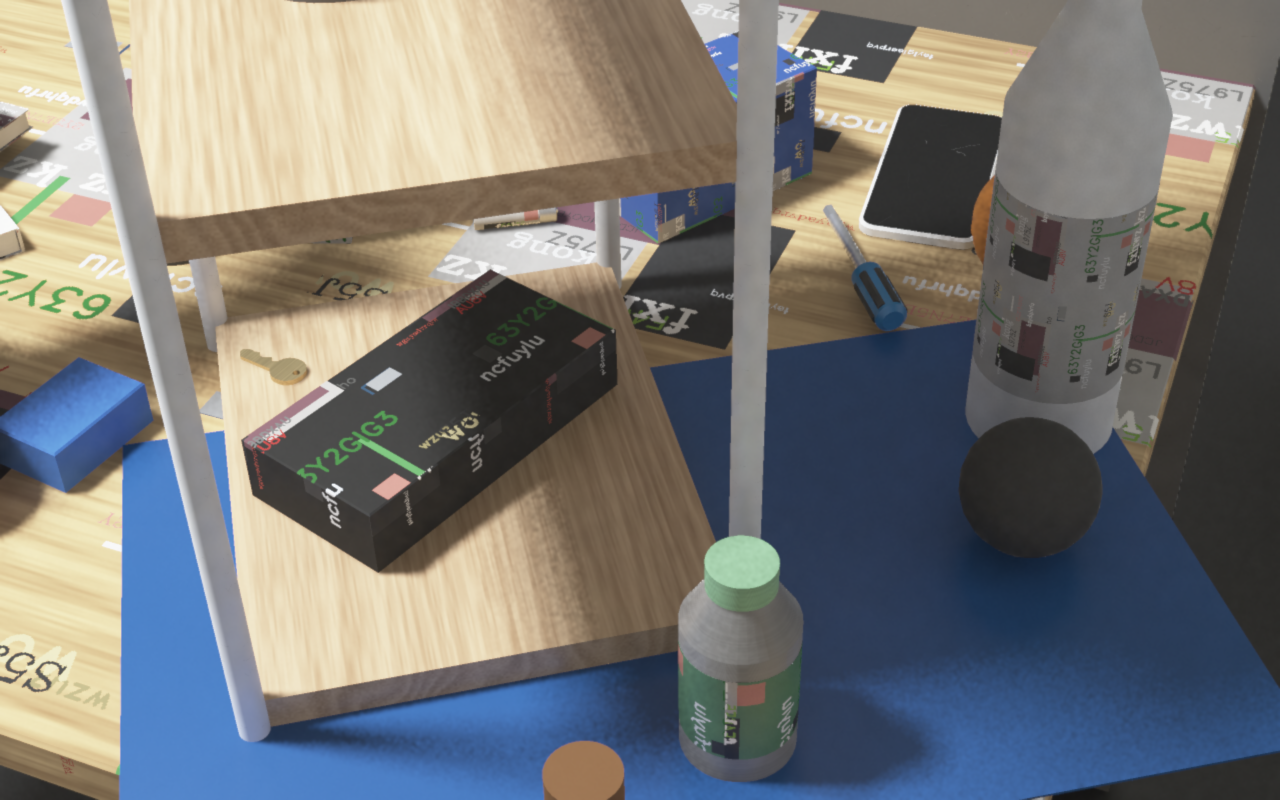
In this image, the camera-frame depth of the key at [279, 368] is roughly 96.8 cm.
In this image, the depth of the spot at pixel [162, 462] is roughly 94.3 cm.
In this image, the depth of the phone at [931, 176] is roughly 112.4 cm.
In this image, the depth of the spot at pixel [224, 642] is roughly 75.9 cm.
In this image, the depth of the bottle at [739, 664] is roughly 73.1 cm.
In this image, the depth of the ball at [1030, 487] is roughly 83.5 cm.
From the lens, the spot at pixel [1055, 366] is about 88.9 cm away.
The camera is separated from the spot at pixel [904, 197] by 110.7 cm.
